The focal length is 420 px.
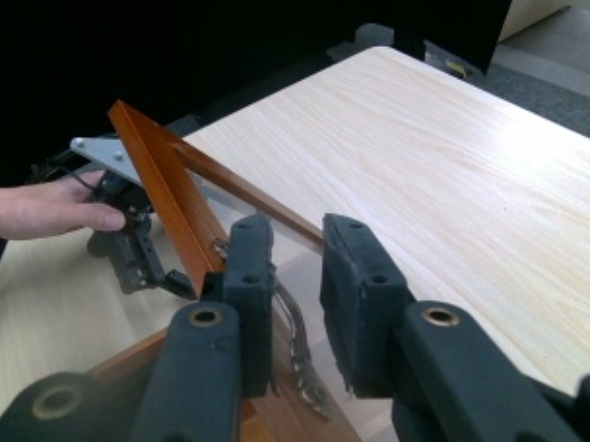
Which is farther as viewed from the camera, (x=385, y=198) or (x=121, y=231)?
(x=385, y=198)

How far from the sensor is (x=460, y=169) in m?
0.44

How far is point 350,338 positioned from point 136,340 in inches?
12.67

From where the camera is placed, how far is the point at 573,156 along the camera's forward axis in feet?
1.42

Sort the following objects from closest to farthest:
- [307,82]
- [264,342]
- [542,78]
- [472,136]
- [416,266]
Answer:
[264,342], [416,266], [472,136], [307,82], [542,78]

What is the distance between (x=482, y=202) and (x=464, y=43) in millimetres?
1160

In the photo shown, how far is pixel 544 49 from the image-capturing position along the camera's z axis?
1714 mm

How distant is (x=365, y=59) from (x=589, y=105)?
3.999 ft

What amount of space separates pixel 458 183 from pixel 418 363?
15.56 inches

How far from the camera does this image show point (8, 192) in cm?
33.7

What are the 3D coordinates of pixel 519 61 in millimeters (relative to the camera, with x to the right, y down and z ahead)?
(852, -612, 1686)

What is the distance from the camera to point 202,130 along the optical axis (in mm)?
554

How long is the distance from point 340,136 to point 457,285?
0.748 feet

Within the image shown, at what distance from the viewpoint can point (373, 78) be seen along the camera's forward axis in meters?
0.58

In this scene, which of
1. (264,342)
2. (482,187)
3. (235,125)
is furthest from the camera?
(235,125)

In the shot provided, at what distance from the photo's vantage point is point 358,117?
52.5 cm

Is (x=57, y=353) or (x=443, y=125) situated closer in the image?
(x=57, y=353)

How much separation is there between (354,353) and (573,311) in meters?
0.32

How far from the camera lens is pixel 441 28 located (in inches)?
54.82

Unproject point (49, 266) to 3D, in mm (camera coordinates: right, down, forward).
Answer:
(-262, 49, 427)

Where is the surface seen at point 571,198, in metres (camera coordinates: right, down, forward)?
(0.247, -0.020, 0.399)

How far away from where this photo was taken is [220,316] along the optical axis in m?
0.07

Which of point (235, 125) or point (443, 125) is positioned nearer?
point (443, 125)
